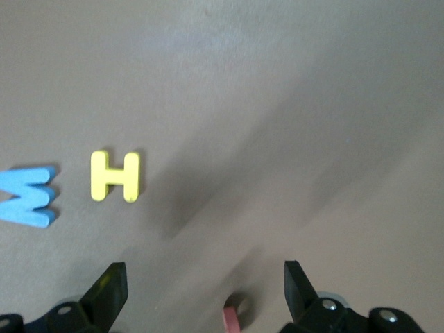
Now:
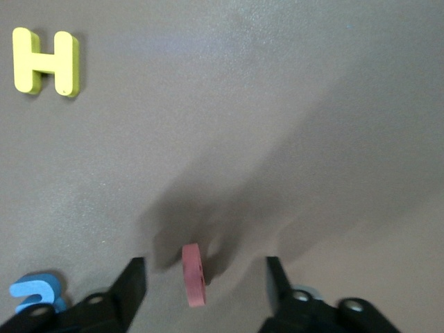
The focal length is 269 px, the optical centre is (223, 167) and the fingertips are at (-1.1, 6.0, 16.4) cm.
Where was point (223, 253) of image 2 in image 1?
[251, 308]
